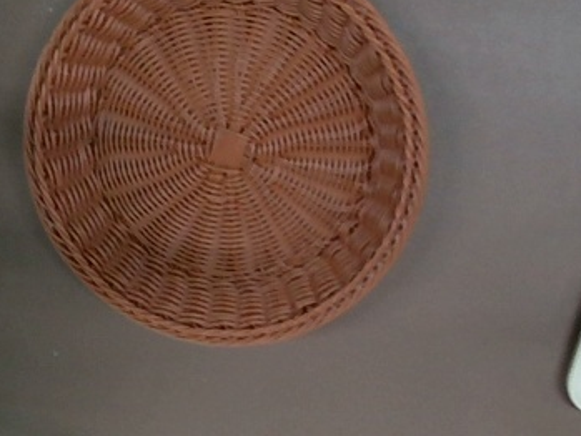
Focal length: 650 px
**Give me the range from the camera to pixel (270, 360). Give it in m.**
0.56 meters

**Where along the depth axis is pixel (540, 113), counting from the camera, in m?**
0.51 meters

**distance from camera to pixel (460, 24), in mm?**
495 millimeters

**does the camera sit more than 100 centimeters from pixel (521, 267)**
no

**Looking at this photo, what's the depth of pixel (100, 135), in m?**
0.51 meters

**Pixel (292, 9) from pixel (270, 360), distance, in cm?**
29 centimeters

